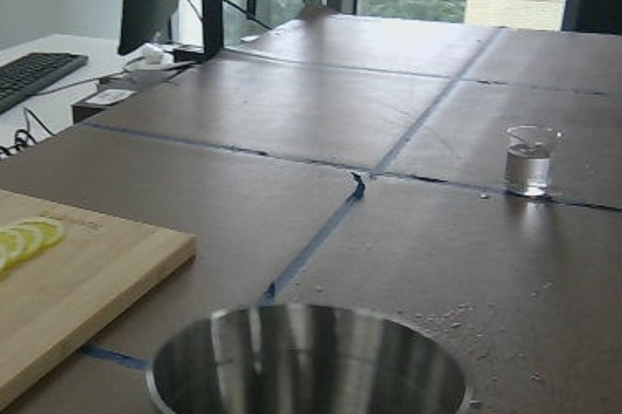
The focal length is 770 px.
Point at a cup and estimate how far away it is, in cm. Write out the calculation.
Position in the image: (531, 143)
Endpoints: (507, 159), (550, 161)
Size in pixels = √((550 − 507)² + (161 − 159)²) = 43 px
Real size ≈ 4.3 cm
Depth = focal length × real size ÷ size in pixels = 770 × 4.3 ÷ 43 = 77.0 cm
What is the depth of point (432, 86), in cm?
117.4
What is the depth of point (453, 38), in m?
1.484
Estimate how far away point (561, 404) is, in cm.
48.3
